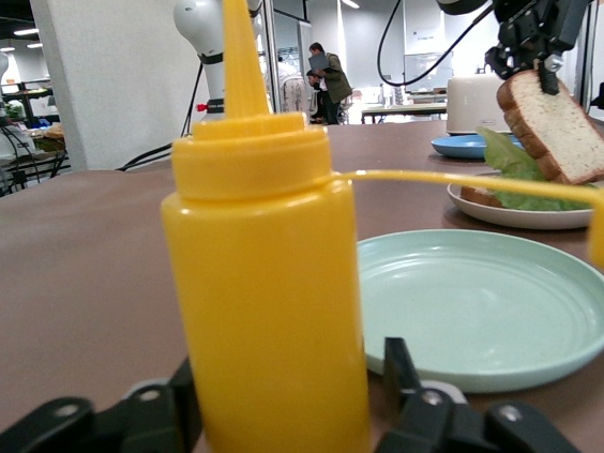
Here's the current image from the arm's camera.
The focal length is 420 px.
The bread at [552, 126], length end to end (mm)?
138 millimetres.
